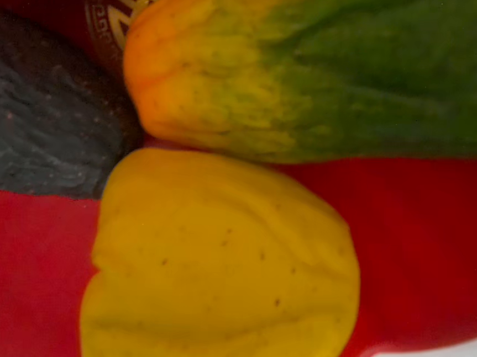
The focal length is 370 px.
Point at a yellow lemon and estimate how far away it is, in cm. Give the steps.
Pixel: (218, 286)
Edge pixels: (95, 273), (356, 321)
Span in the image = sqrt((356 - 95)^2 + (321 - 273)^2) = 265 px
True span: about 6.0 cm
Distance from the camera = focal length * true span / span in the image = 370 * 6.0 / 265 = 8.4 cm
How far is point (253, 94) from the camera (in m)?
0.083
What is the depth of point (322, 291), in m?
0.082
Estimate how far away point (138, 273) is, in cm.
7.8
